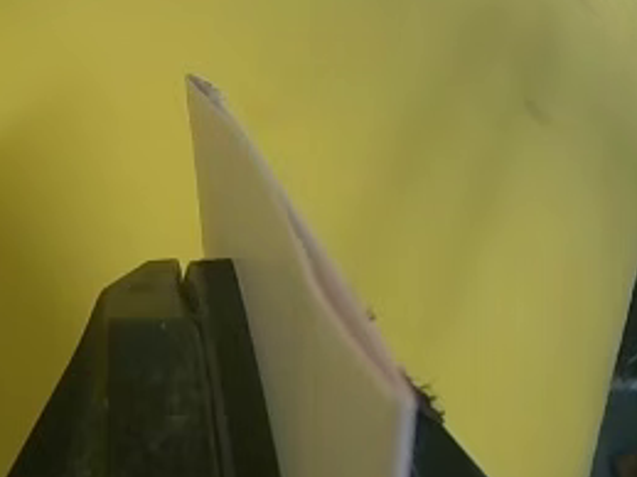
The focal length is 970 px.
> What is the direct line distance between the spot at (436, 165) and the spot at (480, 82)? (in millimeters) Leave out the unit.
45
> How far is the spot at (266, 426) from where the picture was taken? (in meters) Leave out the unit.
0.067
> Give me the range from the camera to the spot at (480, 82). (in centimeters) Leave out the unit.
25.0
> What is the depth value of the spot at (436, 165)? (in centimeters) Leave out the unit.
21.5
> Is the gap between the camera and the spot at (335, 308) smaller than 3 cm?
no
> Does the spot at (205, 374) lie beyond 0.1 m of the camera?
no
